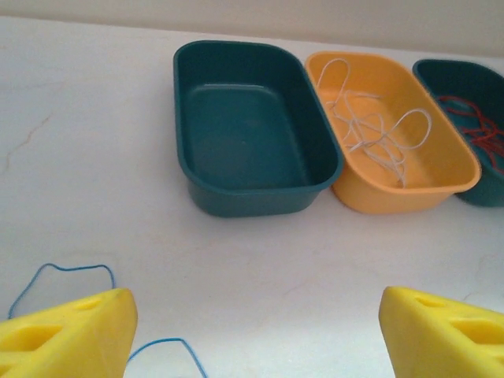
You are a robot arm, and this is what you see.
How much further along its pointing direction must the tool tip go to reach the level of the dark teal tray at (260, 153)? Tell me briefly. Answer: 29.5 cm.
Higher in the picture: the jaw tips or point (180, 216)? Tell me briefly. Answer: Point (180, 216) is higher in the picture.
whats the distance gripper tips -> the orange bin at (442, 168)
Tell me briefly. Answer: Something like 37.7 cm.
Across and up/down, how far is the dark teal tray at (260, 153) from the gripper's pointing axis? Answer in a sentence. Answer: To line the gripper up with the dark teal tray at (260, 153) in its own frame, it should move 0.6 cm right and 5.5 cm down.
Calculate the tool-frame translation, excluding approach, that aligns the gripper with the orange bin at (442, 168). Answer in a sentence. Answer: The alignment correction needed for the orange bin at (442, 168) in the gripper's frame is 23.2 cm right and 7.2 cm down.
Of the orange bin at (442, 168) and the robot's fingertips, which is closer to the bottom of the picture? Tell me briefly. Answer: The robot's fingertips are closer to the bottom edge than the orange bin at (442, 168).
